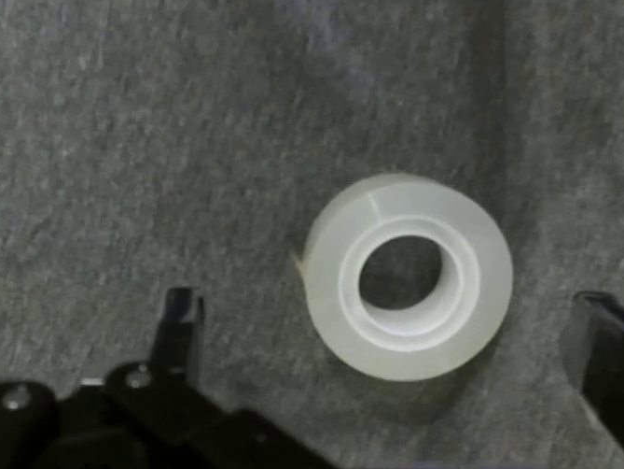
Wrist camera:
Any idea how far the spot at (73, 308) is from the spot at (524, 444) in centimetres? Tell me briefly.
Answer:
About 14.1 cm apart.
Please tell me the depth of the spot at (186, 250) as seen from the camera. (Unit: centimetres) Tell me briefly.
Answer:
19.5 cm from the camera.
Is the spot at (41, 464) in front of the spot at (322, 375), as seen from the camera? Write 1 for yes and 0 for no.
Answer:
1
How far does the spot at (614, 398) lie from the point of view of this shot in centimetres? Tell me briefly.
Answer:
14.5 cm or so.
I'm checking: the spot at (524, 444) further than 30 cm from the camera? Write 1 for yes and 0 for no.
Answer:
0
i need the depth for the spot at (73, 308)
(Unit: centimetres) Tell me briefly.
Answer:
That's 19.7 cm.
